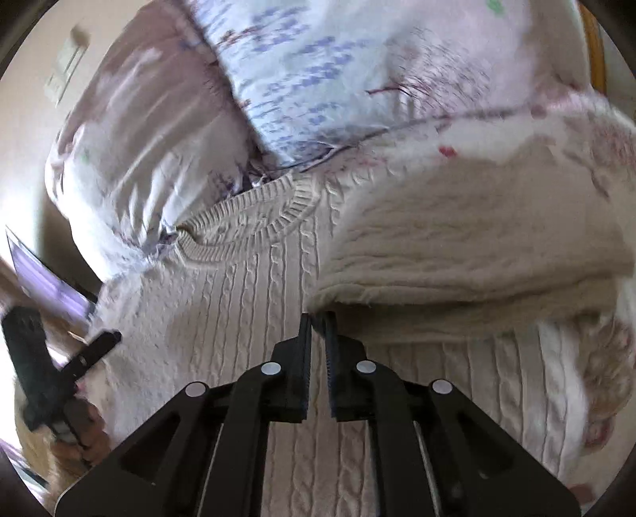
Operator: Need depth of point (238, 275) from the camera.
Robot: About 21.0 centimetres.
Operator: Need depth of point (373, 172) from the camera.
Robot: About 20.3 centimetres.
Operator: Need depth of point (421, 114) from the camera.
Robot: About 20.5 centimetres.
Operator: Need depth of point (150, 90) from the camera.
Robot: About 18.3 centimetres.
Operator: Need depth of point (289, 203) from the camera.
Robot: About 23.3 centimetres.
